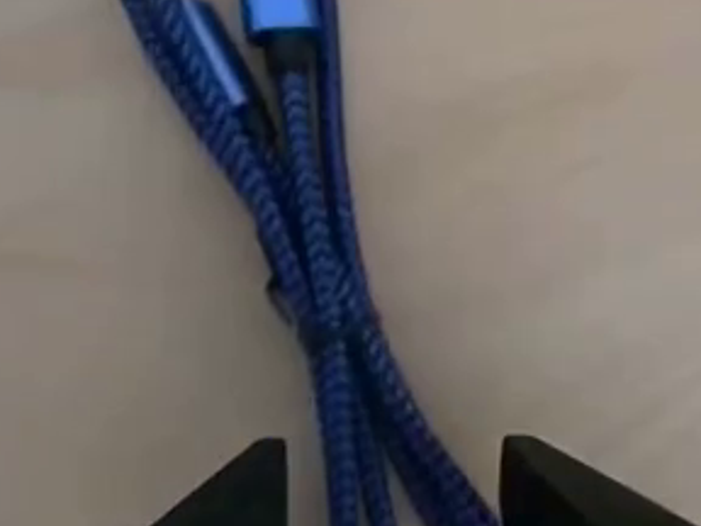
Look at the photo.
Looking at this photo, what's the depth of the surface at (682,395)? 12.1 centimeters
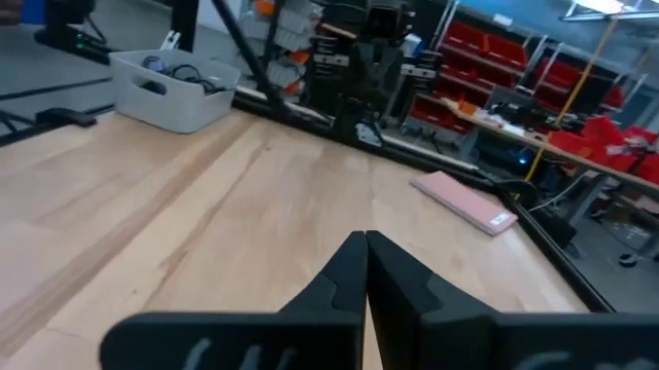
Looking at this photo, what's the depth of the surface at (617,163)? 238.3 centimeters
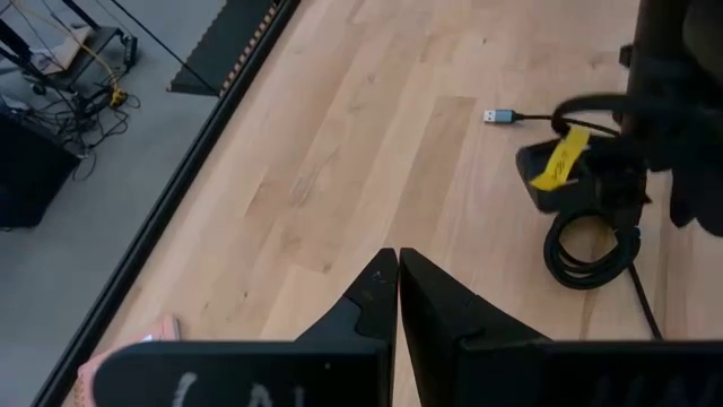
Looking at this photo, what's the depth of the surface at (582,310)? 30.2 centimeters
